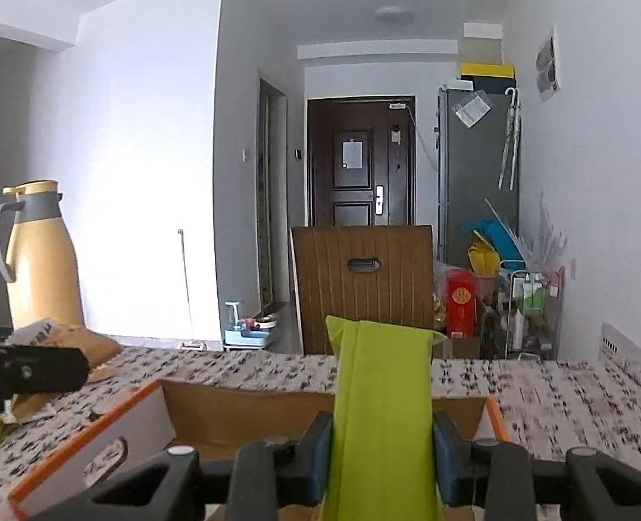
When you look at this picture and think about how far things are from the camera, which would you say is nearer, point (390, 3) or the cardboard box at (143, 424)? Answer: cardboard box at (143, 424)
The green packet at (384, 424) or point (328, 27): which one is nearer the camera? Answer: green packet at (384, 424)
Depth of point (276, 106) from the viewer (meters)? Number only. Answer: 4.10
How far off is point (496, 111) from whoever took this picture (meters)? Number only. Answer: 2.76
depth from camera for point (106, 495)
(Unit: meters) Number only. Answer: 0.07
